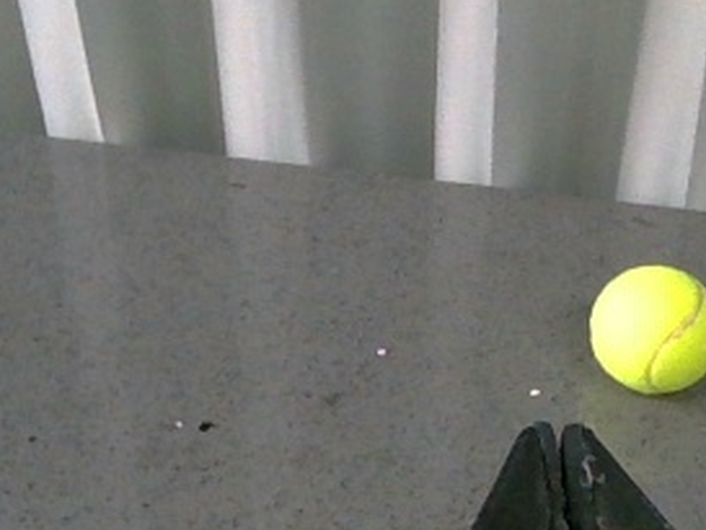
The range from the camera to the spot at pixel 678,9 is 62.8cm.
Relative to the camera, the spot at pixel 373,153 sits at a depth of 75.1cm.
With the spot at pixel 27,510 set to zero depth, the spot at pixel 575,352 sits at 9.1cm.
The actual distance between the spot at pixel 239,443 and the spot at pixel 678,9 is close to 37.7cm.
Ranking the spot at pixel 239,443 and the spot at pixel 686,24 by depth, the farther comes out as the spot at pixel 686,24.
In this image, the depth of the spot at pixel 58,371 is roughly 55.5cm.
